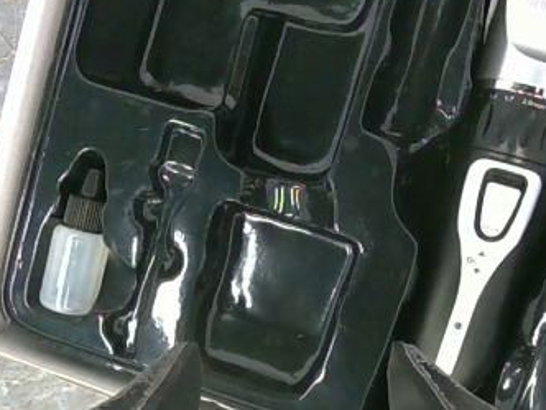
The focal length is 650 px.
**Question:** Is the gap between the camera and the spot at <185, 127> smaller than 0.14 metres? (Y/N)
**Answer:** N

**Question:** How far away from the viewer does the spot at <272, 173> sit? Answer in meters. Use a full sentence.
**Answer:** Along the camera's viewing axis, the spot at <272, 173> is 0.228 metres out.

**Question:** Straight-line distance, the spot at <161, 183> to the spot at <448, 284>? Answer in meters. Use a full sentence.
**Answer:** distance from the spot at <161, 183> to the spot at <448, 284> is roughly 0.104 metres

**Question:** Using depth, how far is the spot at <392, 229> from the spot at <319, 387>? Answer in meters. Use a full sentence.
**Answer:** Going straight from the spot at <392, 229> to the spot at <319, 387> covers 0.059 metres.

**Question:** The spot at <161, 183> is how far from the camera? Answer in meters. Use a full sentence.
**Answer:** The distance from the camera to the spot at <161, 183> is 0.228 metres.

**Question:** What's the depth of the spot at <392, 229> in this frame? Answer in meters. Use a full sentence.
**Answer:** The scene depth at the spot at <392, 229> is 0.214 metres.

